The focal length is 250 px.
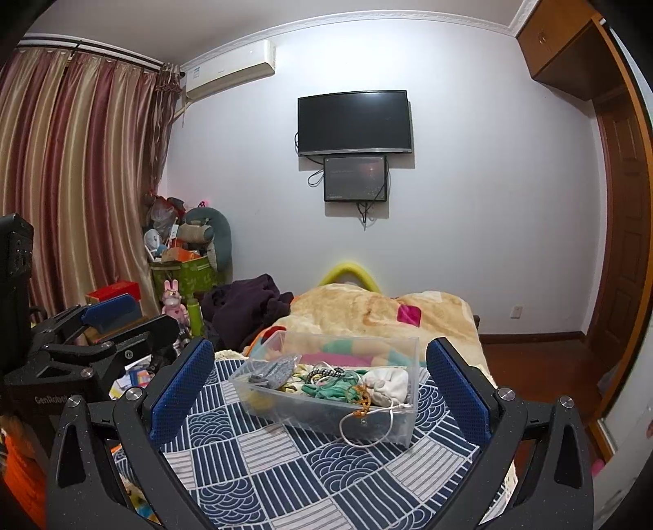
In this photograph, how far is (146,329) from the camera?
112 mm

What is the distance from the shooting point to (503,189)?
4.053 feet

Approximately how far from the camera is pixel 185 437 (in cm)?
27.5

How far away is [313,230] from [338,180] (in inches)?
14.82

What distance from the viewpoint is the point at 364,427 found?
0.836 feet

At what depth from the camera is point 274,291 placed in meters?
0.983

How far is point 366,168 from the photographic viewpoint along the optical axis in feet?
4.591

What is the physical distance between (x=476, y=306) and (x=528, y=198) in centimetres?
83.6

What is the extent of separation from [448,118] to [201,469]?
6.087ft

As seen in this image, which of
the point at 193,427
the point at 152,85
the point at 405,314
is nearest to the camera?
the point at 193,427

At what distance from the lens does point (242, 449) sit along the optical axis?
265mm

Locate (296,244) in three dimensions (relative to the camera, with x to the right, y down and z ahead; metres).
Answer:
(-0.156, -0.184, 1.715)

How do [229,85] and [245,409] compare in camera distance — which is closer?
[245,409]

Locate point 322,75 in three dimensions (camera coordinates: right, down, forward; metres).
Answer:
(0.026, -1.356, 1.365)

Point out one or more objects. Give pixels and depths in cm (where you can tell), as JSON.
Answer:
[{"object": "white pouch", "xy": [388, 385], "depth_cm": 27.5}, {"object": "bin", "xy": [396, 429], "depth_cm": 24.1}, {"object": "white cable", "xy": [367, 428]}]

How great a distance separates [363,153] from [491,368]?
158.7 cm

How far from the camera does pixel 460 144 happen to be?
4.108 ft

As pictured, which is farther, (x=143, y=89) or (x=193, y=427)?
(x=143, y=89)
